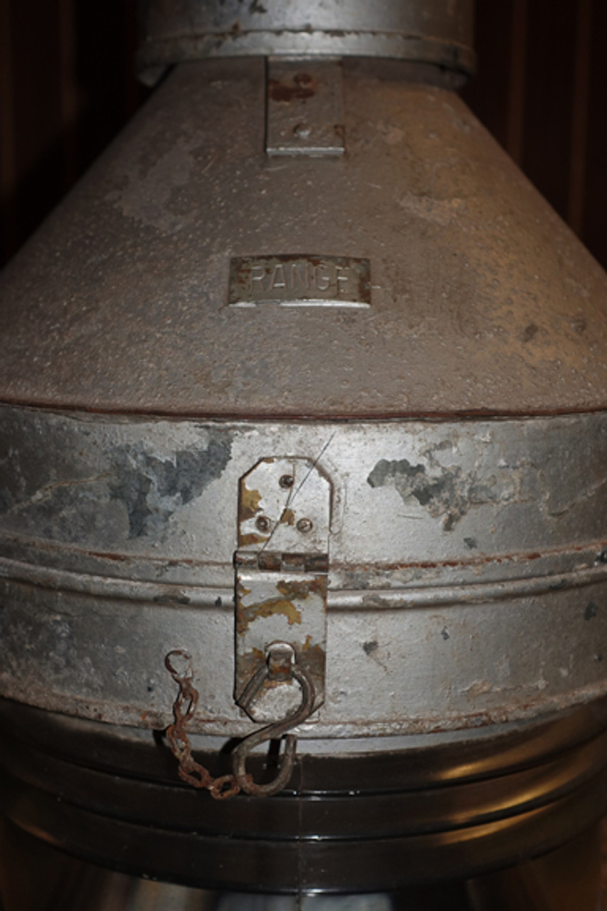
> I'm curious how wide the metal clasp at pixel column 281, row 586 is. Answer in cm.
Roughly 3.4 centimeters.
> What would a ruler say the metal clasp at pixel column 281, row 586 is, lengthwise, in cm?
Probably 10.9 centimeters.
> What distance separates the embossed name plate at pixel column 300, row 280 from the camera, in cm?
It's roughly 60.8 centimeters from the lens.
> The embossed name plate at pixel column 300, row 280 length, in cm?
Around 5.8 centimeters, longest side.
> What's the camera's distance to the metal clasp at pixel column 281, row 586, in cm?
57.3 centimeters, roughly.
